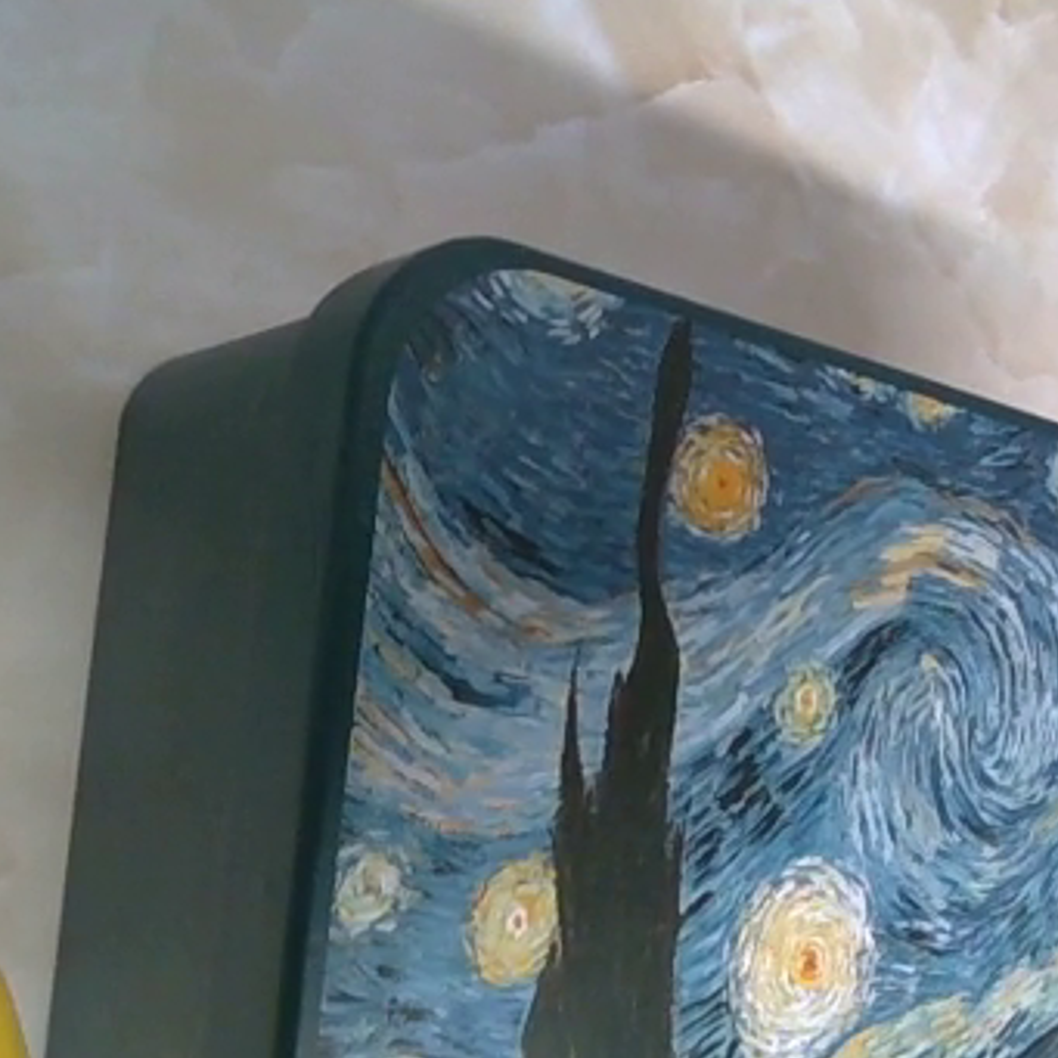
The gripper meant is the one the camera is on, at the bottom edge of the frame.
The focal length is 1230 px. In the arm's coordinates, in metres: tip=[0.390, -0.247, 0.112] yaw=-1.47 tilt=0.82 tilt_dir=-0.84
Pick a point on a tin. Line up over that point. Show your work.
Tin: at (885, 767)
Spot straight below the gripper: (482, 972)
Offset right in the picture ≈ 0.055 m
Offset up in the picture ≈ 0.014 m
Picture right, in the arm's axes = (cos(yaw), sin(yaw)) = (cos(-1.47), sin(-1.47)) = (0.101, -0.995)
Picture up, in the arm's axes = (-sin(yaw), cos(yaw)) = (0.995, 0.101)
Move = offset right × picture right + offset up × picture up = 0.055 × (0.101, -0.995) + 0.014 × (0.995, 0.101) = (0.019, -0.053) m
New position = tip + move = (0.390, -0.247) + (0.019, -0.053) = (0.409, -0.300) m
Distance to move = √(0.019² + (-0.053)²) = 0.056 m
Lined up to begin with (within 0.02 m)? 0.056 ≥ 0.02, so no
